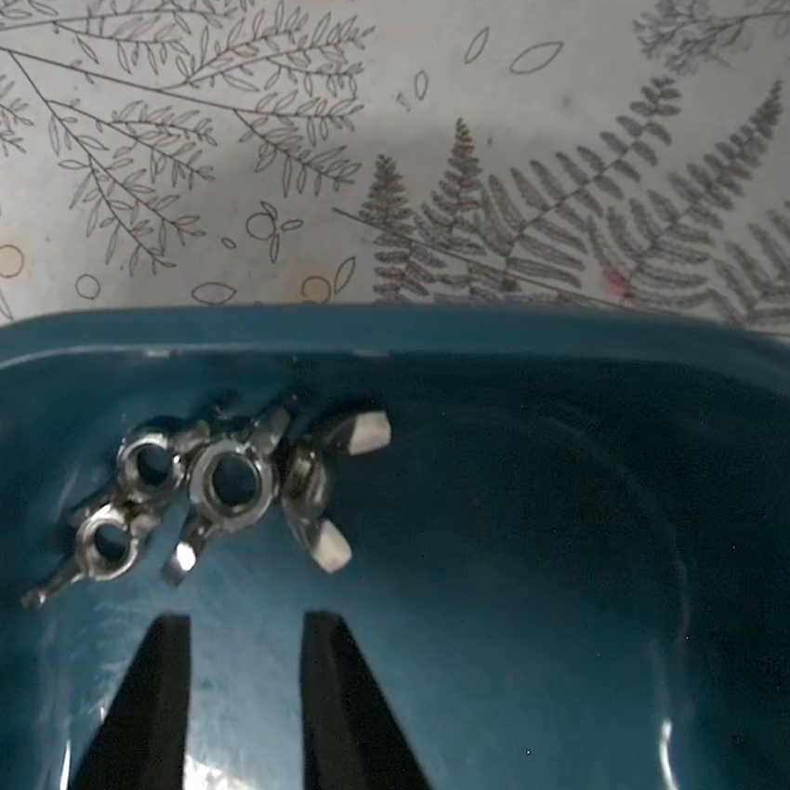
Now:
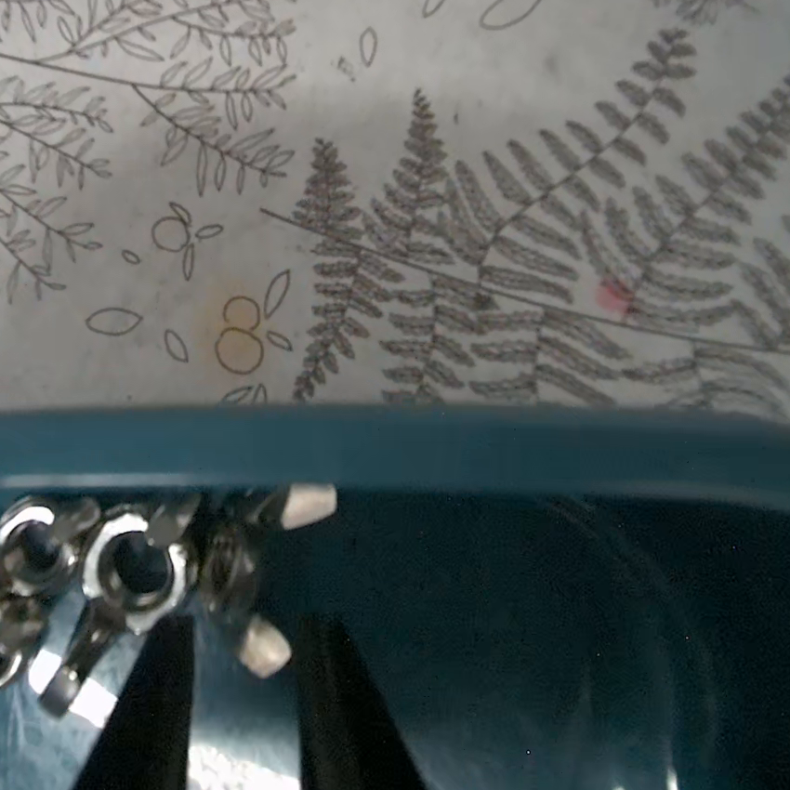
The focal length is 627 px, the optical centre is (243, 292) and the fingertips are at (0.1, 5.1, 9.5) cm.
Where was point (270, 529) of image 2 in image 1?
[339, 452]
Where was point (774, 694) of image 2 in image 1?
[731, 582]
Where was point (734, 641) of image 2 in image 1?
[703, 547]
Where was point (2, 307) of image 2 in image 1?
[125, 279]
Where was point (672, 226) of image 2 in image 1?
[660, 230]
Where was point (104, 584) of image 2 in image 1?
[206, 494]
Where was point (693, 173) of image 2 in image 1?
[678, 189]
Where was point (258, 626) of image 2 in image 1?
[328, 529]
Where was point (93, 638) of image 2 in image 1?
[199, 533]
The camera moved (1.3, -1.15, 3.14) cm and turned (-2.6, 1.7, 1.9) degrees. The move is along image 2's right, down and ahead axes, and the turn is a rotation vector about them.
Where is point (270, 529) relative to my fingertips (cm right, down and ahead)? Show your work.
Match in image 1: (339, 452)
Lens distortion: small
Without the rotation = (339, 452) rotated by (2.6, -1.7, -1.9) degrees = (324, 419)
Shift in y = 419 - 529 = -110 px
Pixels from centre = 419 - 292 = 127 px
Depth = (focal length × move down - pixels from centre × move ahead) / shift = (627 × (-1.15) - 127 × 3.14) / (-110) = (-721.05 - 398.78) / (-110) = -1119.83 / (-110) = 10.2 cm
Right of the camera ≈ 0.4 cm
Down from the camera ≈ 3.6 cm
Offset = (right, down, depth) - fingertips = (0.4, 3.6, 10.2) - (0.1, 5.1, 9.5) = (0.3, -1.5, 0.7) cm
Is that point where the fingertips would close? maybe
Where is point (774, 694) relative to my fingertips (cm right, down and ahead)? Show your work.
Match in image 1: (731, 582)
Lens distortion: small
Without the rotation = (731, 582) rotated by (2.6, -1.7, -1.9) degrees = (702, 527)
Shift in y = 527 - 694 = -167 px
Pixels from centre = 527 - 292 = 235 px
Depth = (focal length × move down - pixels from centre × move ahead) / shift = (627 × (-1.15) - 235 × 3.14) / (-167) = (-721.05 - 737.9) / (-167) = -1458.95 / (-167) = 8.7 cm
Right of the camera ≈ 7.4 cm
Down from the camera ≈ 5.2 cm
Offset = (right, down, depth) - fingertips = (7.4, 5.2, 8.7) - (0.1, 5.1, 9.5) = (7.3, 0.1, -0.8) cm
Is that point where the fingertips would close? no
